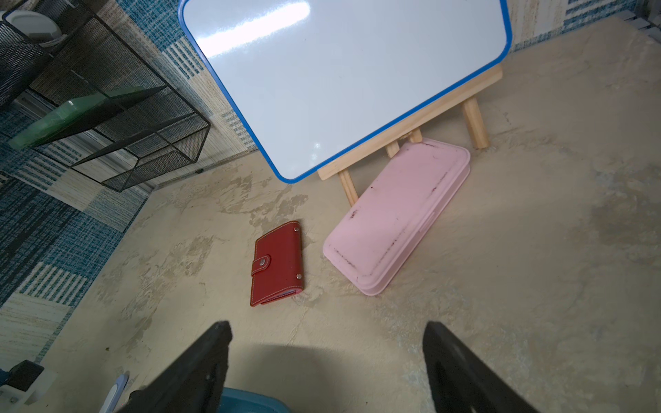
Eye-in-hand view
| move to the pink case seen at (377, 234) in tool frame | 5.7 centimeters right, then 6.2 centimeters down, then 16.5 centimeters forward |
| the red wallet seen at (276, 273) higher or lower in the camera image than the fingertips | higher |
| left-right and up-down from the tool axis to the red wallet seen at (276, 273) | 7.2 centimeters left, then 13.6 centimeters down |
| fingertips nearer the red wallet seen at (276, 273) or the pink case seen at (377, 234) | the pink case |
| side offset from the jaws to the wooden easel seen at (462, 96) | 14.7 centimeters right |
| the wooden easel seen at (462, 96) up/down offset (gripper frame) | 7.3 centimeters up |
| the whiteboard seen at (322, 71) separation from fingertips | 24.9 centimeters |
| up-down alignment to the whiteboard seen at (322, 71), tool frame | 9.6 centimeters up |
